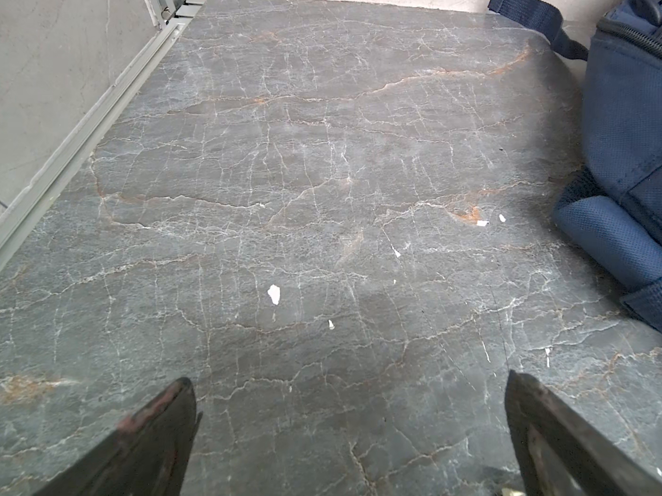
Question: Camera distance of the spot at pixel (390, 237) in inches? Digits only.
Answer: 7.5

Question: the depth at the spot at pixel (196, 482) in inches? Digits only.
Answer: 5.4

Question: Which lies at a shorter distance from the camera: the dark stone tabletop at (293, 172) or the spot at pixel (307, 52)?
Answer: dark stone tabletop at (293, 172)

